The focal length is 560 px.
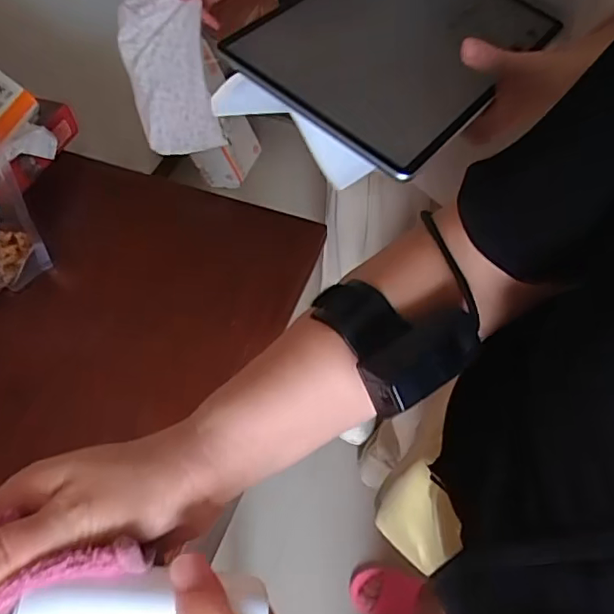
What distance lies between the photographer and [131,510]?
248 millimetres

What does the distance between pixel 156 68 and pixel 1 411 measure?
42.8 cm

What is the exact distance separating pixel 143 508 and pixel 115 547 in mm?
20

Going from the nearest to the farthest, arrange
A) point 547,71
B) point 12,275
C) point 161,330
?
point 547,71 < point 12,275 < point 161,330

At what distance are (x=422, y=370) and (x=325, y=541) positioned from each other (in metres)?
1.155

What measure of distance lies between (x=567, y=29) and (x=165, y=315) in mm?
533

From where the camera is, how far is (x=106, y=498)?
246mm

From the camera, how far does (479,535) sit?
314mm

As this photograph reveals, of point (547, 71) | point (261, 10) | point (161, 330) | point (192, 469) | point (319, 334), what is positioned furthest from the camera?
point (261, 10)

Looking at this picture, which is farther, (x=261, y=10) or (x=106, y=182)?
(x=261, y=10)

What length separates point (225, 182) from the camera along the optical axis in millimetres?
1685

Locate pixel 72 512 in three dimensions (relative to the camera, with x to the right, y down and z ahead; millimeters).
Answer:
(-102, 88, 241)

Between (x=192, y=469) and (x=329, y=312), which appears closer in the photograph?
(x=192, y=469)

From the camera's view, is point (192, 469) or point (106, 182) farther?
point (106, 182)

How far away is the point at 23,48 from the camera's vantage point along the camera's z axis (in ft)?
3.222

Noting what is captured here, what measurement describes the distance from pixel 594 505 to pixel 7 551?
0.241 meters

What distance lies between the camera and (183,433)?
27.9 cm

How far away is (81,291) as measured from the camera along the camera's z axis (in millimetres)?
687

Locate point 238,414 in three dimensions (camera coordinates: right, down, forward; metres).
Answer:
(-0.036, 0.054, 0.284)

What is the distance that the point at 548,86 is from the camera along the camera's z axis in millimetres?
417

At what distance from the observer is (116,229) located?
0.714 meters

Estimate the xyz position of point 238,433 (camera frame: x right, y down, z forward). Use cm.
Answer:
(-3.5, 6.3, 28.2)

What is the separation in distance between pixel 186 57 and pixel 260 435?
520 mm
